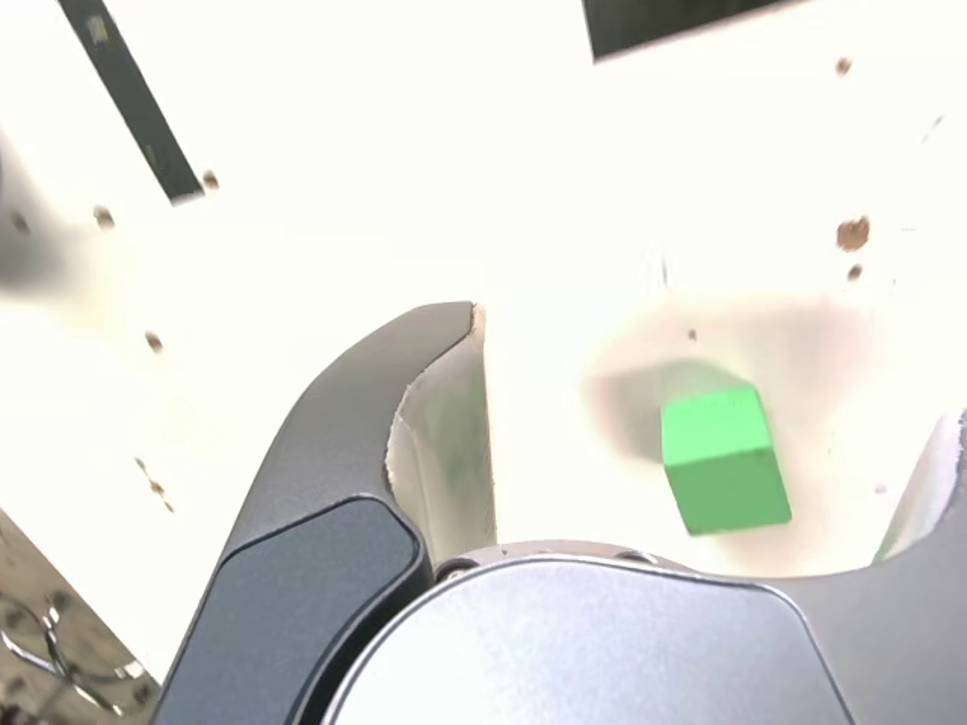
Considering only the image's vertical axis, to reach the green cube at pixel 716,441, which way does the black strip at pixel 95,29 need to move?
A) up
B) down
B
The green cube at pixel 716,441 is the destination. Which way should the black strip at pixel 95,29 be pushed: left or right?
A) left
B) right
B
Based on the image, is the green cube at pixel 716,441 less than 0.02 metres across?
A) No
B) Yes
A
